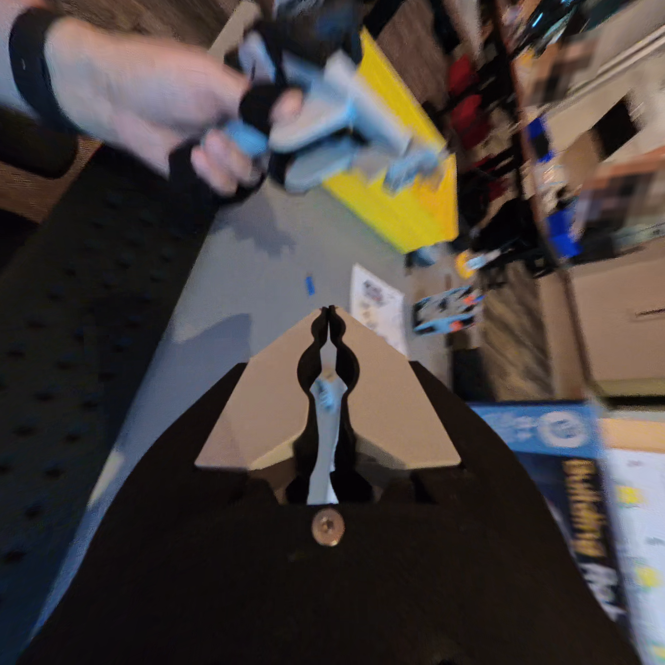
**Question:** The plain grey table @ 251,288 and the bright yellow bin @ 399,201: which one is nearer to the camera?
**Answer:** the plain grey table

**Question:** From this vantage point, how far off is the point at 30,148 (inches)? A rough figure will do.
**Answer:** 11 in

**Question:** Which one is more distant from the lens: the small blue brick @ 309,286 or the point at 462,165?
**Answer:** the point at 462,165

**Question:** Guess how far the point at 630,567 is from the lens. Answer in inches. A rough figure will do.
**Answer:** 10 in

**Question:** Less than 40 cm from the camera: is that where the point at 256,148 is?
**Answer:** yep

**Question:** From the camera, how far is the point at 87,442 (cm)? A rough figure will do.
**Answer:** 19 cm

